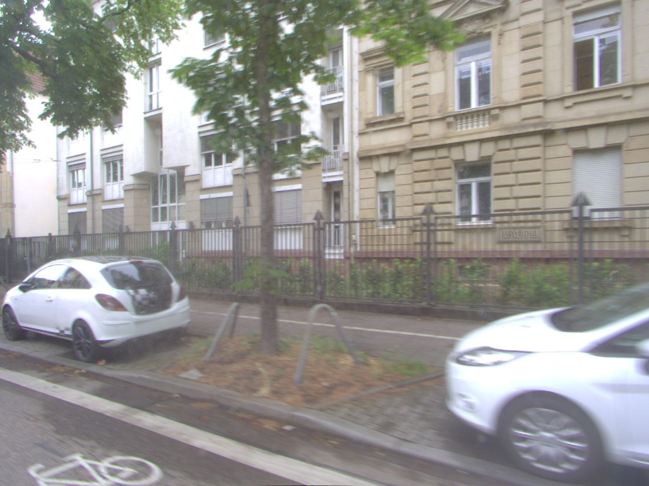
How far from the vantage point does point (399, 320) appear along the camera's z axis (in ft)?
25.4

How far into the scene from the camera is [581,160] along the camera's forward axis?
12097 millimetres

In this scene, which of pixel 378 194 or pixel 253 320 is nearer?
pixel 253 320

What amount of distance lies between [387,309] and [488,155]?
721 centimetres

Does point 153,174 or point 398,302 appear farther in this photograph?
point 153,174

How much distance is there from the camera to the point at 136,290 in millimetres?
5876

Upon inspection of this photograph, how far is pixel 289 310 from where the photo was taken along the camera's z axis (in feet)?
29.3

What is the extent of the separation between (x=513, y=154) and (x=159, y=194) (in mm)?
18911

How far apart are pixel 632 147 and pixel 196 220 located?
16.9 metres

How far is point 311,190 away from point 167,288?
10.6 metres

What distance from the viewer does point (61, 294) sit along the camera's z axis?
234 inches

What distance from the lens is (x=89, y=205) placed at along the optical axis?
24.0 m

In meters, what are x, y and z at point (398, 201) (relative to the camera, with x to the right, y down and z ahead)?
(2.65, -1.44, 14.51)

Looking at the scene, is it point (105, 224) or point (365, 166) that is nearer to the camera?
point (365, 166)

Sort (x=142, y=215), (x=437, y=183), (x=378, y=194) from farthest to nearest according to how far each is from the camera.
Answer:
1. (x=142, y=215)
2. (x=378, y=194)
3. (x=437, y=183)

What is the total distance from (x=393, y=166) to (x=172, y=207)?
14.2 meters

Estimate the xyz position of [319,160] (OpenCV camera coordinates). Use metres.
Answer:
(-0.07, -1.12, 5.63)

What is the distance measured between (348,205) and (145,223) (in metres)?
12.7

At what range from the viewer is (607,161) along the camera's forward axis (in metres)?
11.8

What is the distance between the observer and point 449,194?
44.3ft

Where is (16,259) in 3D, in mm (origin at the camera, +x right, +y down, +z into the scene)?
(-13497, 701, 16818)

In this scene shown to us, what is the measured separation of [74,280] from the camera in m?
5.87

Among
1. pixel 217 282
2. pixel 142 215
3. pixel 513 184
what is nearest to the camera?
pixel 217 282
